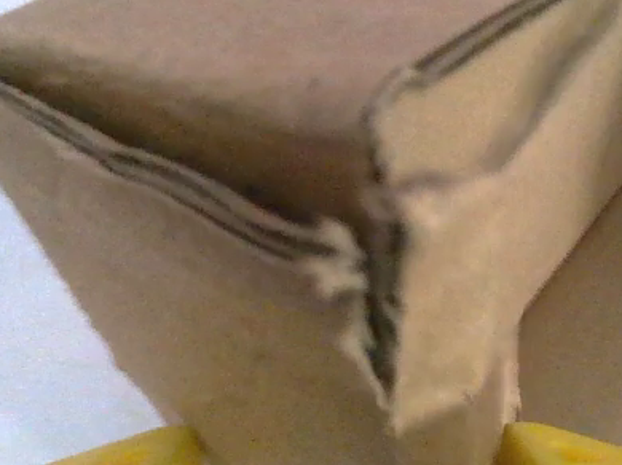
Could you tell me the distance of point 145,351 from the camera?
0.296 ft

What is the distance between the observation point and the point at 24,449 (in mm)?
187

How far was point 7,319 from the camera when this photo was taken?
214mm

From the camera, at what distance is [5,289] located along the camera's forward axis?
0.22 m

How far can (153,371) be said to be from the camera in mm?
93

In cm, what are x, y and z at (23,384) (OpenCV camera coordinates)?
(-9.0, 4.7, 19.9)

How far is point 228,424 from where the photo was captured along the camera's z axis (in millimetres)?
88

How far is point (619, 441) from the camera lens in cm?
18.7

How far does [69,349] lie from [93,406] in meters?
0.02

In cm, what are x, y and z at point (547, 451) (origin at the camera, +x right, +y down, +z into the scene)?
(3.0, 2.8, 7.9)

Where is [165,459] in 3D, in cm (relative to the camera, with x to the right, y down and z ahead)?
(-1.8, 2.9, 8.1)

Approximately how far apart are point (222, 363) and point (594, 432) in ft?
0.51

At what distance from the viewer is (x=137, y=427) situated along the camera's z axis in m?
0.19

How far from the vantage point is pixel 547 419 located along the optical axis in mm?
191
